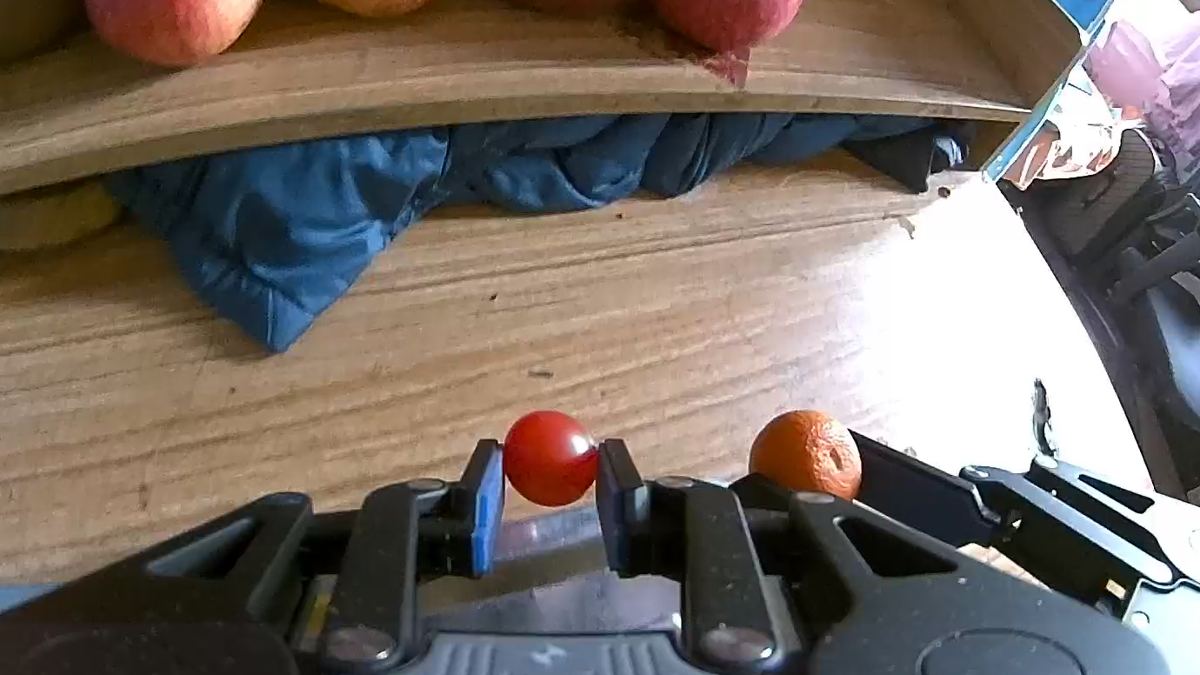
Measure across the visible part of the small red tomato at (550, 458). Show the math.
True size ≈ 2.1 cm
Endpoints: (550, 411), (550, 506)
Apparent size = 506 - 411 = 95 px
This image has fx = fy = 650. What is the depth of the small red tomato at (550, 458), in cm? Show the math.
Distance from the camera = focal length * true size / apparent size = 650 * 2.1 / 95 = 14.4 cm
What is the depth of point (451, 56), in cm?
21.4
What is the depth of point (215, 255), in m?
0.207
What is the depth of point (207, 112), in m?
0.178
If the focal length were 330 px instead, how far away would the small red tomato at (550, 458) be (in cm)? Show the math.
Distance from the camera = focal length * true size / apparent size = 330 * 2.1 / 95 = 7.3 cm
